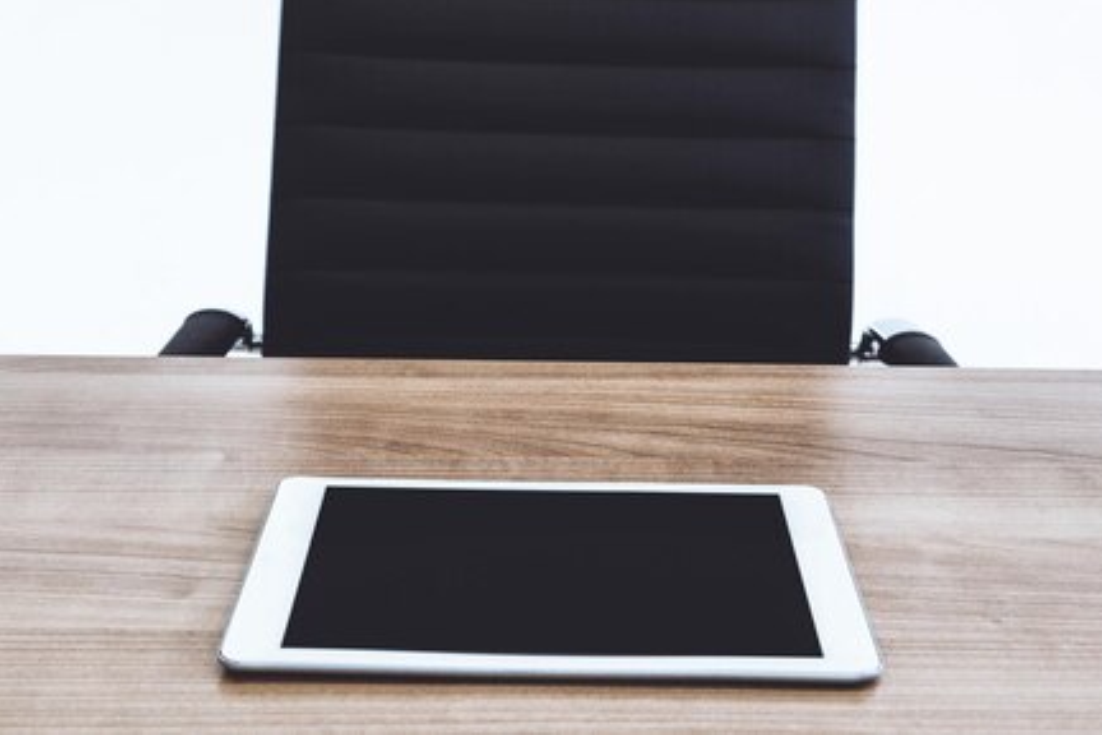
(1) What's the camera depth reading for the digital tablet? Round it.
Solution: approximately 37 inches
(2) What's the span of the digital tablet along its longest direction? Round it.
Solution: approximately 10 inches
